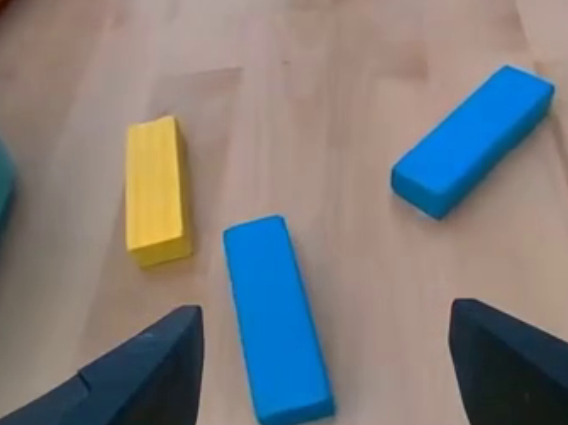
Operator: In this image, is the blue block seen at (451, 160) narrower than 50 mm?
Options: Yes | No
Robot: Yes
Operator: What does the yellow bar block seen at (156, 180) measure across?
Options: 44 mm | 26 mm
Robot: 26 mm
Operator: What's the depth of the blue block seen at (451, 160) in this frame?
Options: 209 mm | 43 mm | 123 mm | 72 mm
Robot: 209 mm
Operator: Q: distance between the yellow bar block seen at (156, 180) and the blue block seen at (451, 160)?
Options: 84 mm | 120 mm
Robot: 120 mm
